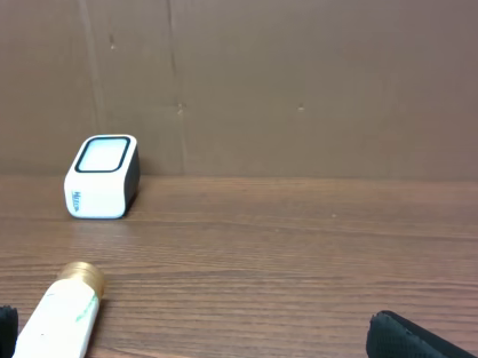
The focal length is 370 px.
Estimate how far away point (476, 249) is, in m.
0.414
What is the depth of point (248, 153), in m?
0.629
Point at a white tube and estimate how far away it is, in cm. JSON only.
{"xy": [52, 343], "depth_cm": 29.0}
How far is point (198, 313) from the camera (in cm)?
35.5
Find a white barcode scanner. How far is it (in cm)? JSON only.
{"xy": [102, 176], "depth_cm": 52.4}
